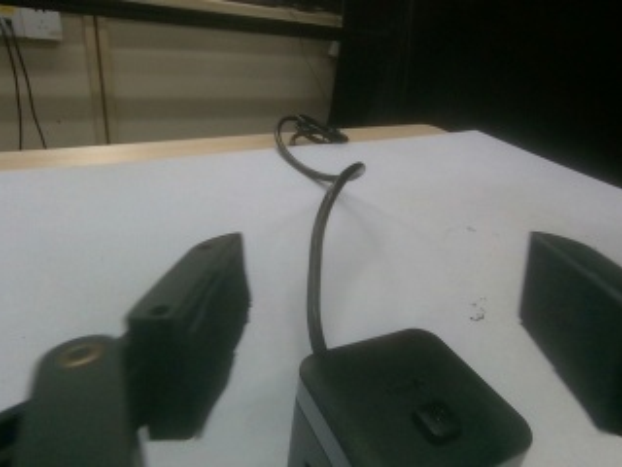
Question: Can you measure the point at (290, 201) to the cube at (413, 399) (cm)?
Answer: It's about 26.4 cm.

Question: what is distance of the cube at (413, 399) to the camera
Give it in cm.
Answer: It's about 13.1 cm away.

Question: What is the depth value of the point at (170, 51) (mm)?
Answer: 1443 mm, roughly.

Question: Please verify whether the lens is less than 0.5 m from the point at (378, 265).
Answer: Yes.

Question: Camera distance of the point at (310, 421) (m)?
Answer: About 0.135 m from the camera.

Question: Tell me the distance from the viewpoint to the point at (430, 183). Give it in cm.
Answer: It's roughly 46.3 cm from the lens.

